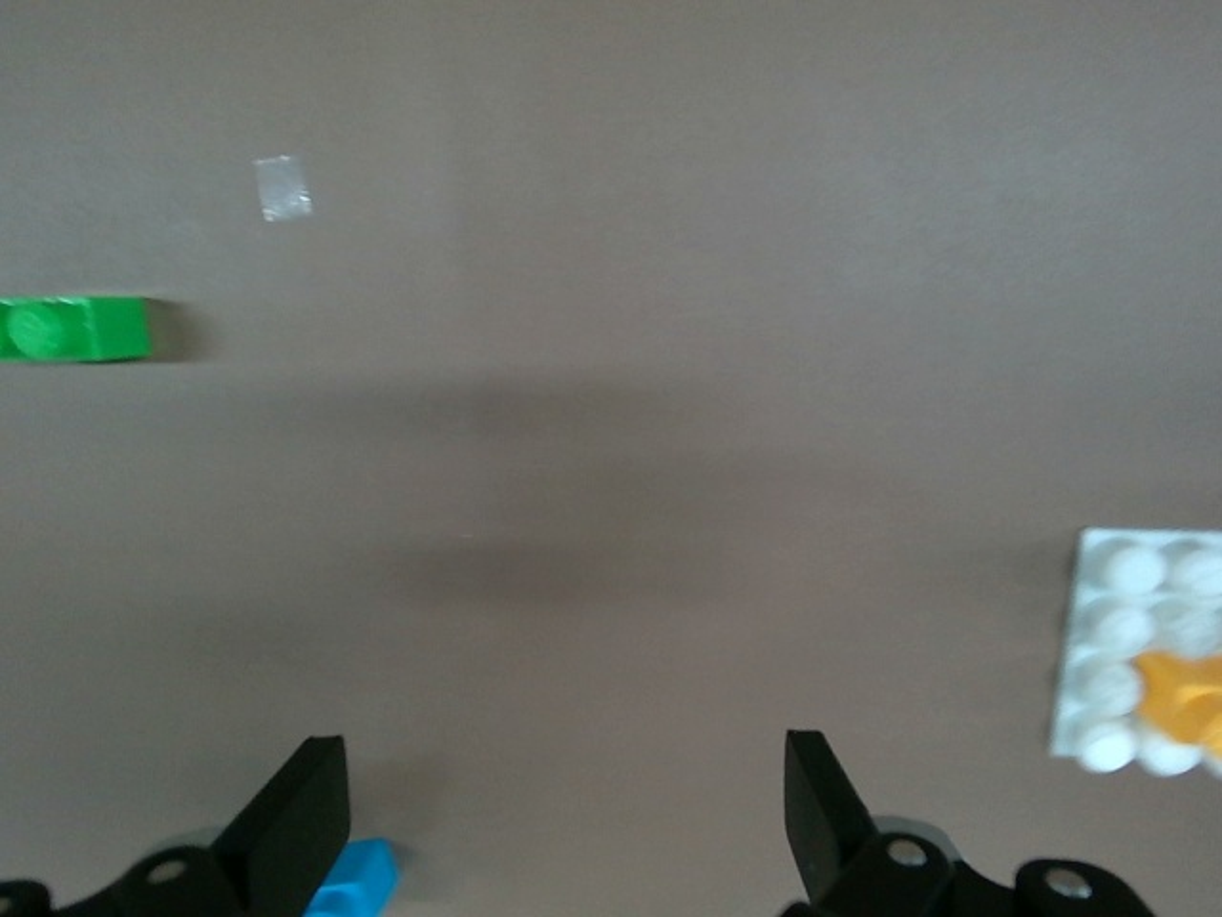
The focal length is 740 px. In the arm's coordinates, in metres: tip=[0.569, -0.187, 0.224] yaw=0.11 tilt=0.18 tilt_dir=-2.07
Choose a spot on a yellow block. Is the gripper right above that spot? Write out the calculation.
Yellow block: pixel (1184, 700)
Spot straight below the gripper: (642, 482)
Gap right in the image ≈ 0.265 m
Gap up in the image ≈ -0.101 m
Image right, in the arm's axes = (cos(yaw), sin(yaw)) = (cos(0.11), sin(0.11)) = (0.994, 0.110)
Image up, in the arm's axes = (-sin(yaw), cos(yaw)) = (-0.110, 0.994)
Move = gap right * image right + gap up * image up = 0.265 * (0.994, 0.110) + (-0.101) * (-0.110, 0.994) = (0.275, -0.071) m
Target = tip + move = (0.569, -0.187) + (0.275, -0.071) = (0.844, -0.258) m
Length of the move = sqrt(0.275^2 + (-0.071)^2) = 0.284 m
Lined up (within 0.02 m)? 0.284 >= 0.02, so no
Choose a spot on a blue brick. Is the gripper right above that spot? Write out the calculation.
Blue brick: pixel (354, 883)
Spot straight below the gripper: (642, 482)
Gap right in the image ≈ -0.165 m
Gap up in the image ≈ -0.226 m
Image right, in the arm's axes = (cos(yaw), sin(yaw)) = (cos(0.11), sin(0.11)) = (0.994, 0.110)
Image up, in the arm's axes = (-sin(yaw), cos(yaw)) = (-0.110, 0.994)
Move = gap right * image right + gap up * image up = -0.165 * (0.994, 0.110) + (-0.226) * (-0.110, 0.994) = (-0.139, -0.243) m
Target = tip + move = (0.569, -0.187) + (-0.139, -0.243) = (0.430, -0.430) m
Length of the move = sqrt((-0.139)^2 + (-0.243)^2) = 0.280 m
Lined up (within 0.02 m)? 0.280 >= 0.02, so no
